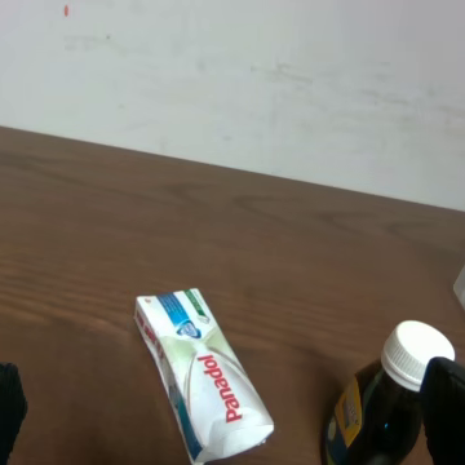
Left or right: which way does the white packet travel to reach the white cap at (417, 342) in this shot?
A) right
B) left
A
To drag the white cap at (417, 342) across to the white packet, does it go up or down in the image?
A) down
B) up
A
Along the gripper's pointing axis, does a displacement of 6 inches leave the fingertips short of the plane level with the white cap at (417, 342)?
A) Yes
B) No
B
